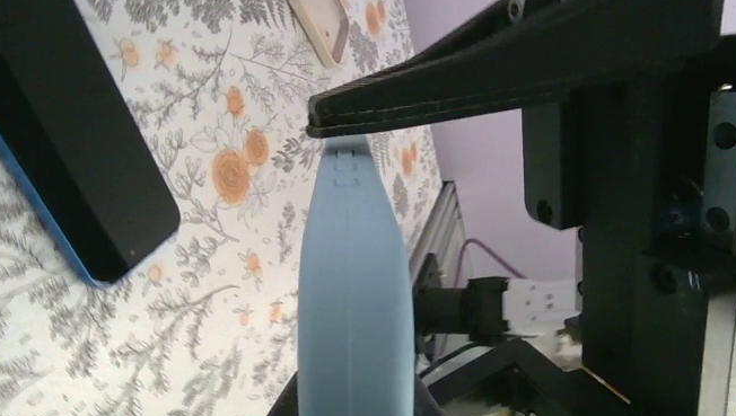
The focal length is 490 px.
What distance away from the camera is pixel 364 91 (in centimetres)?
10.0

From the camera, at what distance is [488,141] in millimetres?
868

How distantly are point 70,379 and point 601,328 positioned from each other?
231mm

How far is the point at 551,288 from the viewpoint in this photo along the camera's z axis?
562 mm

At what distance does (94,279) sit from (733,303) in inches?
9.66

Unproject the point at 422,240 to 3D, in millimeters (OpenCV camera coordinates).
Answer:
(81, 49, 740)

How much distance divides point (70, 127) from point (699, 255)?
0.250 metres

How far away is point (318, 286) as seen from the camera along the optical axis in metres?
0.062

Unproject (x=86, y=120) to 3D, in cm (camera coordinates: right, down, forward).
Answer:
(-13.8, -4.3, 23.4)

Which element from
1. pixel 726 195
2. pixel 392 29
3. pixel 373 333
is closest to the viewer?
pixel 373 333

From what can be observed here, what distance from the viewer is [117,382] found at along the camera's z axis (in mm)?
248

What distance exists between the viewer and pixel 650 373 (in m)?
0.130

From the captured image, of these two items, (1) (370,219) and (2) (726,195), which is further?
(2) (726,195)

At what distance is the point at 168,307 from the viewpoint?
0.284 meters

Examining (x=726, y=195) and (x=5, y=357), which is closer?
(x=726, y=195)

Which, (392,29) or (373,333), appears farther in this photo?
(392,29)

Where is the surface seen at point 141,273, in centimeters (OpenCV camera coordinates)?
(-12.7, 3.7, 26.8)

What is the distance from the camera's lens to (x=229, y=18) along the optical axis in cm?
35.7

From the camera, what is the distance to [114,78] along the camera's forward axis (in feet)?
0.856

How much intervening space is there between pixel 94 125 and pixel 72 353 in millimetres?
112

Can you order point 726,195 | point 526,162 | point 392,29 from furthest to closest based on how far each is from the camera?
point 392,29, point 526,162, point 726,195

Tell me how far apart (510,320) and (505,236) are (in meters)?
0.395

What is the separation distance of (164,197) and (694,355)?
253 mm
